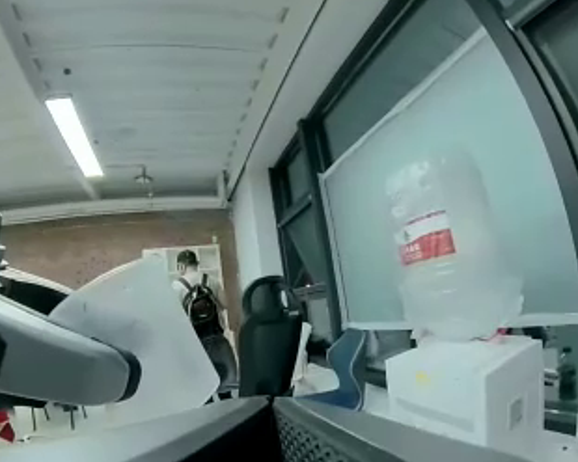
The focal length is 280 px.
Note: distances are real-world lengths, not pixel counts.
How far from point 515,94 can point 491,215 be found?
72.5 cm

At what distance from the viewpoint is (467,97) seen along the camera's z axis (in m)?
1.118

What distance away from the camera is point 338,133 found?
2.267 m

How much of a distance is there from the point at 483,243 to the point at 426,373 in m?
0.312

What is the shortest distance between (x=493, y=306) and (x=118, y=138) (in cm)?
328.3

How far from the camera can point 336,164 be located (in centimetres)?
220.7

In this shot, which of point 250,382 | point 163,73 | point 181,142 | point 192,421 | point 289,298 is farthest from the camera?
point 181,142

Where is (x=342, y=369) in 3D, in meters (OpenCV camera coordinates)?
(0.302, 0.764, 1.430)

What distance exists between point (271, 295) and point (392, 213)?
1.817 ft

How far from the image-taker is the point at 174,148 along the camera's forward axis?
10.079 feet

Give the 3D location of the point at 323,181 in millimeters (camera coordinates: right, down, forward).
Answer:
(293, -424, 2393)

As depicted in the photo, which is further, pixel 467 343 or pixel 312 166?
pixel 312 166

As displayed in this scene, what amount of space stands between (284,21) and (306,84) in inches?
19.75

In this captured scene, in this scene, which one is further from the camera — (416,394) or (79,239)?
(79,239)

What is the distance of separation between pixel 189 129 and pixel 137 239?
1.745m

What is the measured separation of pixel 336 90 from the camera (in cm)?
211.9

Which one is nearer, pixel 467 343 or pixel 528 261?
pixel 467 343

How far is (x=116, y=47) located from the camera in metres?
1.658

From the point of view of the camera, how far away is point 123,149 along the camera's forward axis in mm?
2842

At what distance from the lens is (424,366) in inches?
21.62

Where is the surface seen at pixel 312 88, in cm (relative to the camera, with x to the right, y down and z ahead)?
(19.1, -114.8, 216.9)

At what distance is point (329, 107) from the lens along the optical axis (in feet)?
7.537

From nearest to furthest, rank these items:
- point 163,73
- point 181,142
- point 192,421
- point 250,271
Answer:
point 192,421
point 163,73
point 181,142
point 250,271
